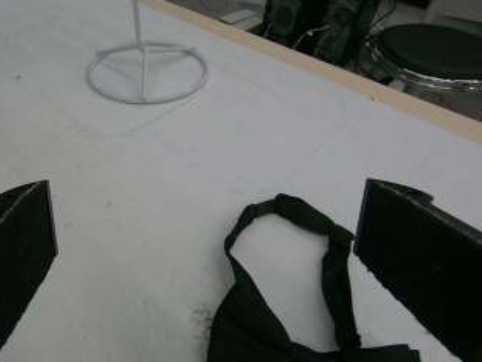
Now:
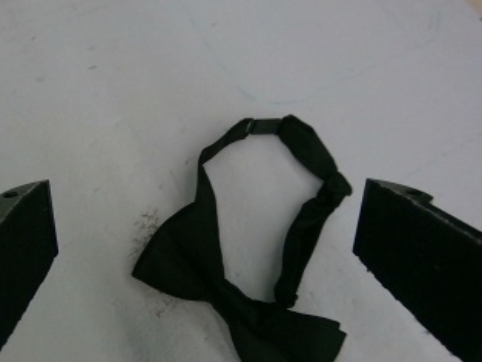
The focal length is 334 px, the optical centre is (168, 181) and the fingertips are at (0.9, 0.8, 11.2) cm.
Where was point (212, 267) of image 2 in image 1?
[276, 333]
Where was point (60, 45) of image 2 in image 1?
[77, 195]
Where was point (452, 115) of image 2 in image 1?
[392, 163]
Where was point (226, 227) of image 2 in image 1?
[270, 299]
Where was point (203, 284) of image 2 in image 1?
[276, 353]
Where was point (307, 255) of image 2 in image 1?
[349, 300]
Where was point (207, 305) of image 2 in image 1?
out of view
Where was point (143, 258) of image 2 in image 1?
[211, 351]
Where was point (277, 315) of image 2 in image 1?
[352, 355]
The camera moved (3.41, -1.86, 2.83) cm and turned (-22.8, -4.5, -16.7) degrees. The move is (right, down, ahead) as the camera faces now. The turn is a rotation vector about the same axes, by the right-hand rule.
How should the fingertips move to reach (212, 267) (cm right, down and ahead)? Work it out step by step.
Match in image 1: (276, 333)
Lens distortion: small
Without the rotation = (276, 333) rotated by (22.8, 4.5, 16.7) degrees = (266, 219)
Shift in x = 266 − 212 = 54 px
Pixels from centre = 266 − 168 = 98 px
Depth = (focal length × move right − pixels from centre × move ahead) / shift = (334 × 3.41 − 98 × 2.83) / 54 = (1138.94 − 277.34) / 54 = 861.6 / 54 = 16.0 cm
Right of the camera = (x − centre x) × depth / focal length = (212 − 168) × 16.0 / 334 = 2.1 cm
Down from the camera = (y − centre y) × depth / focal length = (267 − 181) × 16.0 / 334 = 4.1 cm
Offset = (right, down, depth) − fingertips = (2.1, 4.1, 16.0) − (0.9, 0.8, 11.2) = (1.2, 3.3, 4.8) cm
If I closed now, would that point be between the fingertips? no
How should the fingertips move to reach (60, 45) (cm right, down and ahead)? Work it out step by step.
Match in image 1: (77, 195)
Lens distortion: small
Without the rotation = (77, 195) rotated by (22.8, 4.5, 16.7) degrees = (119, 34)
Shift in x = 119 − 60 = 59 px
Pixels from centre = 119 − 168 = -49 px
Depth = (focal length × move right − pixels from centre × move ahead) / shift = (334 × 3.41 − (-49) × 2.83) / 59 = (1138.94 − (-138.67)) / 59 = 1277.61 / 59 = 21.7 cm
Right of the camera = (x − centre x) × depth / focal length = (60 − 168) × 21.7 / 334 = -7.0 cm
Down from the camera = (y − centre y) × depth / focal length = (45 − 181) × 21.7 / 334 = -8.8 cm
Offset = (right, down, depth) − fingertips = (-7.0, -8.8, 21.7) − (0.9, 0.8, 11.2) = (-7.9, -9.6, 10.5) cm
If I closed now, would that point be between the fingertips? no
